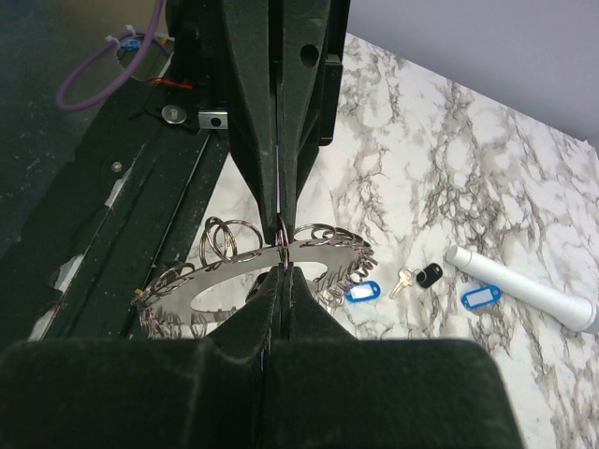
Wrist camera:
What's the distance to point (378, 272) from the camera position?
46.0 centimeters
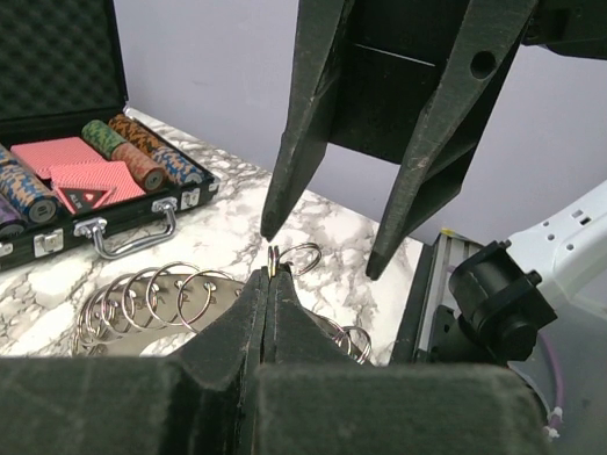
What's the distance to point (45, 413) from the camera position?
3.1 centimeters
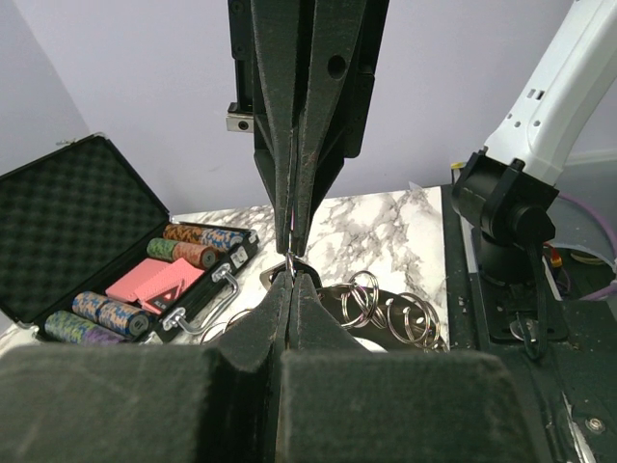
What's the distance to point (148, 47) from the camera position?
69.3 centimeters
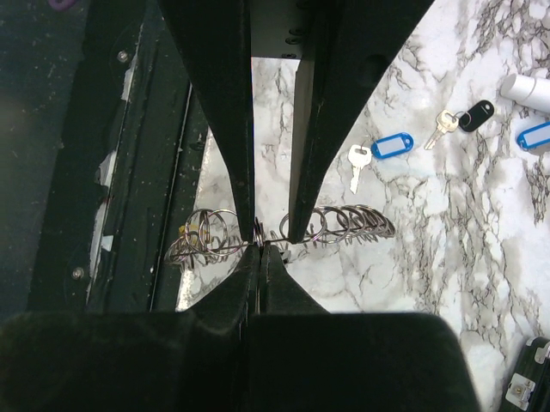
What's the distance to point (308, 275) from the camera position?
35.7 centimeters
